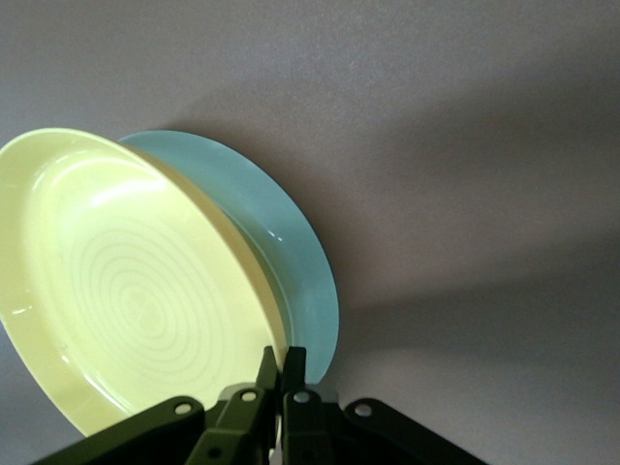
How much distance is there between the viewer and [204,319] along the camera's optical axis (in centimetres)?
17.1

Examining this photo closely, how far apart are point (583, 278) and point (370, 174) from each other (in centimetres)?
9.1

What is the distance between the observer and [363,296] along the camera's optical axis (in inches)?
7.06

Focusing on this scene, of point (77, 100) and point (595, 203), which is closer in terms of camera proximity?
point (595, 203)

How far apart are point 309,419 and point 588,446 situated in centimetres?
14.3

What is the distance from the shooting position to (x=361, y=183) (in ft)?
0.527

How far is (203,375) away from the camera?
184mm

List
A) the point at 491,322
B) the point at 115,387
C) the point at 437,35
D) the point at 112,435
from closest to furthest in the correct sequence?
the point at 112,435, the point at 437,35, the point at 491,322, the point at 115,387

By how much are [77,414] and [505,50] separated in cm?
26.6

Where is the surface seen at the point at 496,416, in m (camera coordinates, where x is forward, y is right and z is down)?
(0.176, 0.087, 0.086)

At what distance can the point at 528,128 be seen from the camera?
132 millimetres

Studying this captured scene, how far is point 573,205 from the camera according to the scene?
13.5 cm

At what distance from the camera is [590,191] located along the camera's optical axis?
0.132 m

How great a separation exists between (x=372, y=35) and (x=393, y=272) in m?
0.098

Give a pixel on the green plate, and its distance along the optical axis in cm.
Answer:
[282, 222], 17.8 cm

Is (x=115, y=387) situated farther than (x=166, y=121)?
Yes

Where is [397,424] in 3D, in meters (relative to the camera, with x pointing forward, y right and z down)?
(0.103, 0.024, 0.053)

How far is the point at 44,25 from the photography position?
0.631ft

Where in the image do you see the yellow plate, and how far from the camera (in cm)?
(125, 292), 18.6 cm
